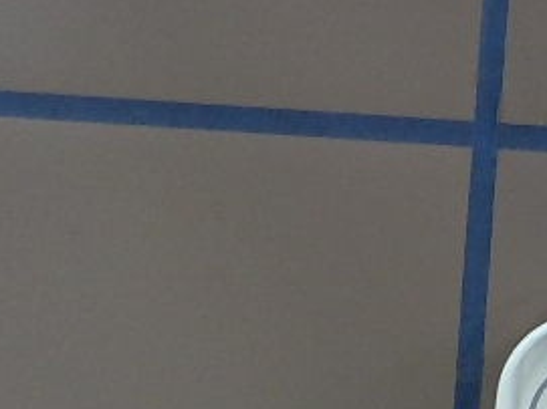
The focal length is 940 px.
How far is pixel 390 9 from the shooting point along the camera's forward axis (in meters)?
0.354

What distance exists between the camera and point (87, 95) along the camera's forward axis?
36.4 centimetres

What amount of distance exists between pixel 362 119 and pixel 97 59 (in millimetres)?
103

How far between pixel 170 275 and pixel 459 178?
0.116 m

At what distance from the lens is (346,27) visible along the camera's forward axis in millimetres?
355

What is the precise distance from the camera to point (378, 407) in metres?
0.359

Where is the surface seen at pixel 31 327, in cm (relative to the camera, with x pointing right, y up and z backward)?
(-9.2, -4.7, -36.9)

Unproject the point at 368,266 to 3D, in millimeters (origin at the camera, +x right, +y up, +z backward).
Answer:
(36, -24, -358)

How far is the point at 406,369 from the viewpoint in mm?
358

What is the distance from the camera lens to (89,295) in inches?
14.43

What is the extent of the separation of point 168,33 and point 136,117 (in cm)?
3.5

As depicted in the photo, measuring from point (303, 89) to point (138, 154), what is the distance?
0.222 ft

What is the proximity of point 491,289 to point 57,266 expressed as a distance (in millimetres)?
166

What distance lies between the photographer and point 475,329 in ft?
1.166

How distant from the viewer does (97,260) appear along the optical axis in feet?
1.201

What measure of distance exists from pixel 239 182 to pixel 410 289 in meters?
0.077

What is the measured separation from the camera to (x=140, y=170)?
1.192ft

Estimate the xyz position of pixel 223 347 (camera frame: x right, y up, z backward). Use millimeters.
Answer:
(-19, -55, -363)
